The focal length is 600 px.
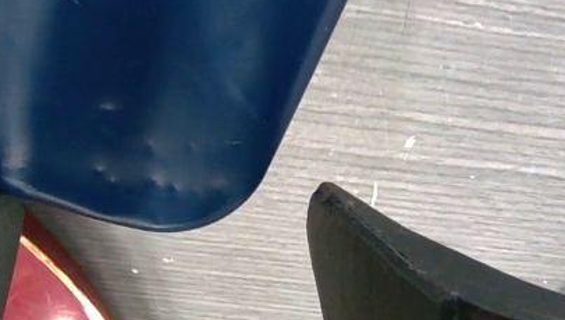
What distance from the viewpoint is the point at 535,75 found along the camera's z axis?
0.673 ft

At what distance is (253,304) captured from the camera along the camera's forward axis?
22.6 cm

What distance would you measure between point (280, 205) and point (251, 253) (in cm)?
2.1

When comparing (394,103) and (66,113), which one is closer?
(66,113)

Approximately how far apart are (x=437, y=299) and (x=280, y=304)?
14.9 cm

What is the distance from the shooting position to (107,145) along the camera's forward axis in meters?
0.121

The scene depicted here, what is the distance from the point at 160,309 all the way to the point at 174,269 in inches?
0.73

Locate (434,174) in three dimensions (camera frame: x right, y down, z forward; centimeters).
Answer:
(5.0, 0.5, 21.5)

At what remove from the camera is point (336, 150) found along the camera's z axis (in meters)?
0.204

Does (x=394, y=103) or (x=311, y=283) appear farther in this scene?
(x=311, y=283)

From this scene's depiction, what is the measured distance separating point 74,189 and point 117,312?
10.6 centimetres

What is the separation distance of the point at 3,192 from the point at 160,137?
3.8 centimetres

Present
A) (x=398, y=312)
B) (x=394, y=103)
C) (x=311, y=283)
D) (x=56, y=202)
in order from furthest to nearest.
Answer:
(x=311, y=283) > (x=394, y=103) > (x=56, y=202) > (x=398, y=312)

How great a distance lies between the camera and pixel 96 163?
0.122m

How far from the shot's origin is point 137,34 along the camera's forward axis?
111 mm

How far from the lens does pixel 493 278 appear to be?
95 millimetres

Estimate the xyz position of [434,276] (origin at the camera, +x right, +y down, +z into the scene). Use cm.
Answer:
(2.1, 1.7, 9.3)

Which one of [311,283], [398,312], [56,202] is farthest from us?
[311,283]

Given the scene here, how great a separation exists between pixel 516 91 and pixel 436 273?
130 mm

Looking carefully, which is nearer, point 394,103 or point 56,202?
point 56,202

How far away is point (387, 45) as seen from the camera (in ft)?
0.628

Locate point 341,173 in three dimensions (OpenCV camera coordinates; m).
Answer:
(0.019, 0.004, 0.208)

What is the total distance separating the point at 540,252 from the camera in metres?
0.237
